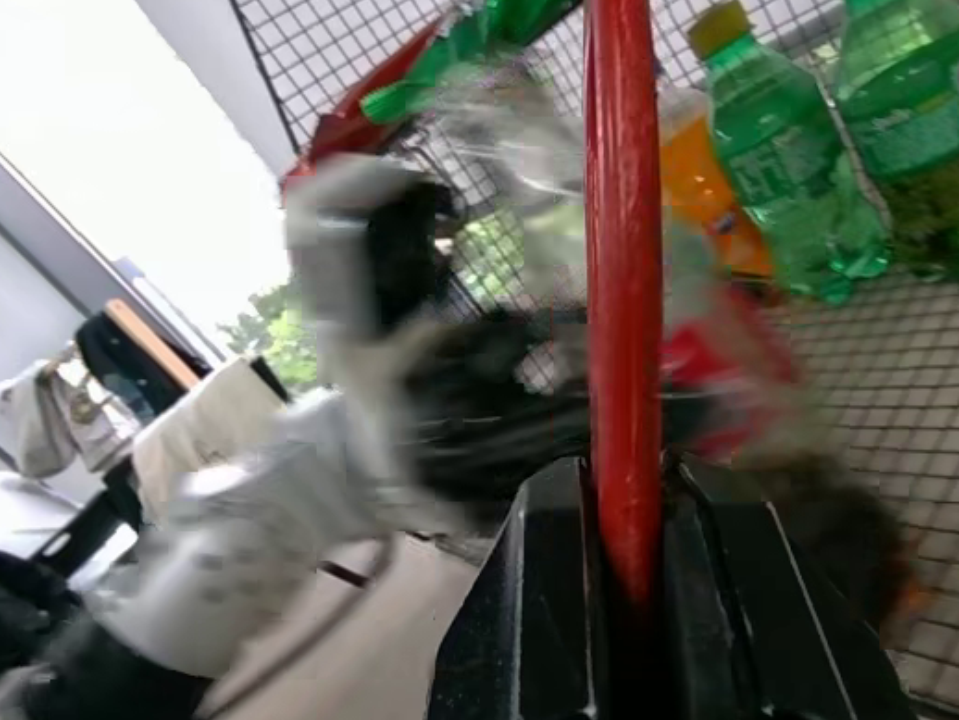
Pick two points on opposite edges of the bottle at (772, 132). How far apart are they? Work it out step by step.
Physical size ≈ 15.8 cm
Endpoints: (711, 7), (850, 291)
Size in pixels = √((850 − 711)² + (291 − 7)²) = 316 px
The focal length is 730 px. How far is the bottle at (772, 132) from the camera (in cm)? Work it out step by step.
Distance = focal length × physical size ÷ size in pixels = 730 × 15.8 ÷ 316 = 36.5 cm
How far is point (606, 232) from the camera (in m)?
0.07
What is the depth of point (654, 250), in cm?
7.1
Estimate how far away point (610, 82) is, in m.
0.07
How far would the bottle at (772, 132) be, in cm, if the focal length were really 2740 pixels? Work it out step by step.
Distance = focal length × physical size ÷ size in pixels = 2740 × 15.8 ÷ 316 = 137.0 cm
